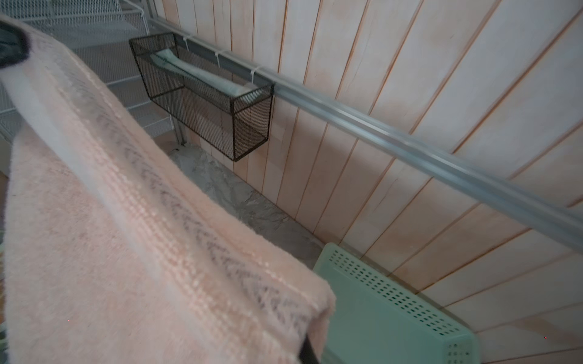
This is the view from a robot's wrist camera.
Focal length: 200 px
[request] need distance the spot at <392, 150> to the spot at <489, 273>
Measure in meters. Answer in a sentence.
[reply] It comes to 0.286 metres.
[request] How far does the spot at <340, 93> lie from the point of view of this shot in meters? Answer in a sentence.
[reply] I'd say 0.381 metres.
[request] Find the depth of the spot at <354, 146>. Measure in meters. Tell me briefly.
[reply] Approximately 0.415 metres.
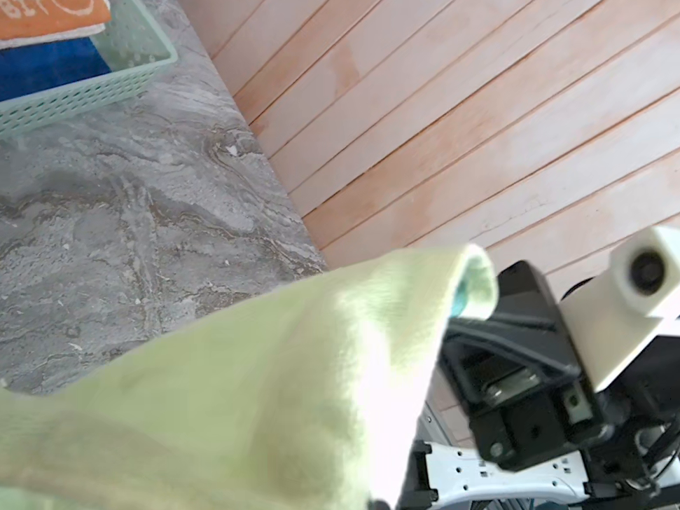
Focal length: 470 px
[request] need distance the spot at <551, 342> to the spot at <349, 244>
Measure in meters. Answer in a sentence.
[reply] It comes to 0.629 metres.
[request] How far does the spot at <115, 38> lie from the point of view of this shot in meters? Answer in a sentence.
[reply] I'd say 0.609 metres.
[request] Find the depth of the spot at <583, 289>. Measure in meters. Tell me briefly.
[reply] Approximately 0.266 metres.
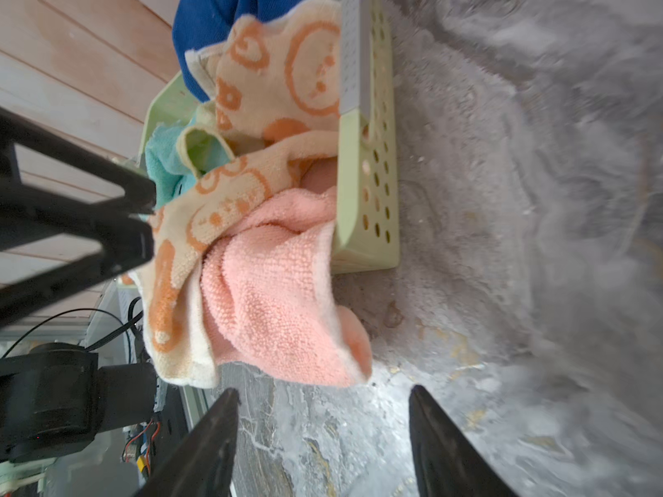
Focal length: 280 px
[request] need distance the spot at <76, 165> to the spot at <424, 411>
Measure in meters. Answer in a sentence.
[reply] It comes to 0.183 metres.
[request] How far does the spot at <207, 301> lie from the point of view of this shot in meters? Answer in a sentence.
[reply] I'd say 0.139 metres.
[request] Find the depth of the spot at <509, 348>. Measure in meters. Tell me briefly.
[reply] Approximately 0.145 metres.
